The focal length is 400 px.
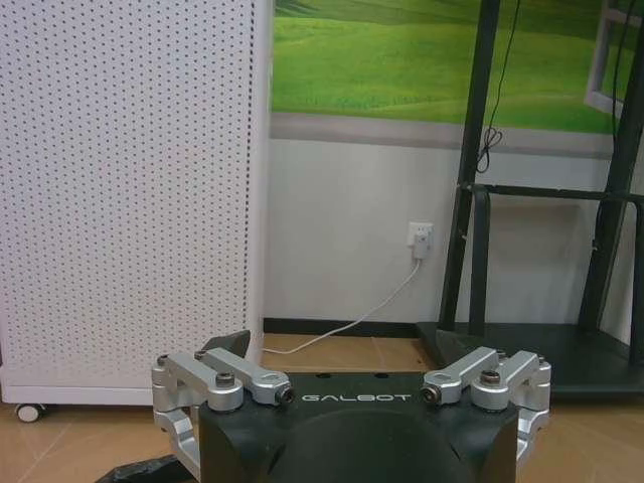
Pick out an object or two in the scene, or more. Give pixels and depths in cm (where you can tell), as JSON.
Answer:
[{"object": "white cable", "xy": [387, 301]}, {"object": "wall socket", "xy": [420, 238], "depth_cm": 137.5}]

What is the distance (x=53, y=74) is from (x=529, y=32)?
4.401 feet

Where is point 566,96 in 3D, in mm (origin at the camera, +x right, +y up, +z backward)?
(816, 505, -1319)

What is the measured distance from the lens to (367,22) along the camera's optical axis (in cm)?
123.9

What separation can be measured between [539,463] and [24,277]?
1198 millimetres

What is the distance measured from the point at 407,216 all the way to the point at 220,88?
2.662ft

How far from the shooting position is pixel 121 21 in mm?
732

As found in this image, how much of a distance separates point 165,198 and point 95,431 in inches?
22.11

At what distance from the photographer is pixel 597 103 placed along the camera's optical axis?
4.362 ft

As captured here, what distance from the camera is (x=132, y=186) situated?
80.0 cm

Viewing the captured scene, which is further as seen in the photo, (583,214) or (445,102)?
(583,214)

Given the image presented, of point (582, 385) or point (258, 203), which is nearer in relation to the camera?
point (258, 203)

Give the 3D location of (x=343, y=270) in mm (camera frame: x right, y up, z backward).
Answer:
(72, -85, -1414)

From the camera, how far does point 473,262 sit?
3.723 ft

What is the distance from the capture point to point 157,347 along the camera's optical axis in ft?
2.876

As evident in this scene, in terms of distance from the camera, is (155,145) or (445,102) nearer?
(155,145)

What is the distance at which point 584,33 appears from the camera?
1.279 m

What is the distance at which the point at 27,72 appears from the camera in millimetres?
739
